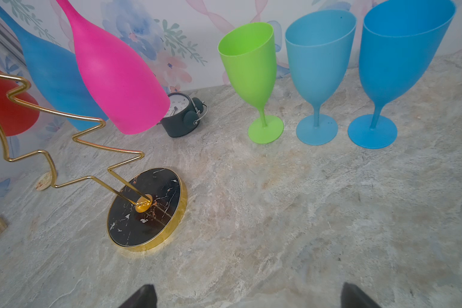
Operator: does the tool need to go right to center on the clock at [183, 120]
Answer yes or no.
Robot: No.
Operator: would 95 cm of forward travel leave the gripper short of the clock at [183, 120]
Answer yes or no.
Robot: No.
